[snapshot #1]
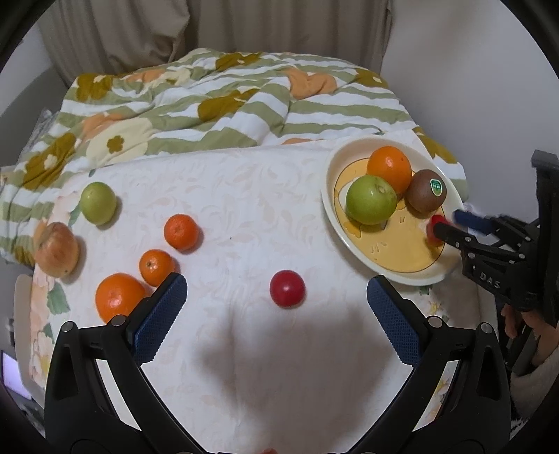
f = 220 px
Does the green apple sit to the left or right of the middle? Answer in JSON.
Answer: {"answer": "right"}
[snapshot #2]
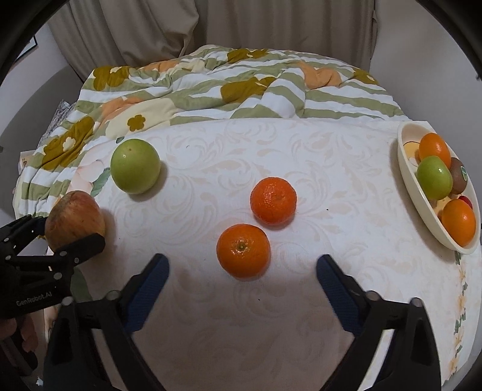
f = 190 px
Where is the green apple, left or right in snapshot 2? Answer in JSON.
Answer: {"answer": "left"}
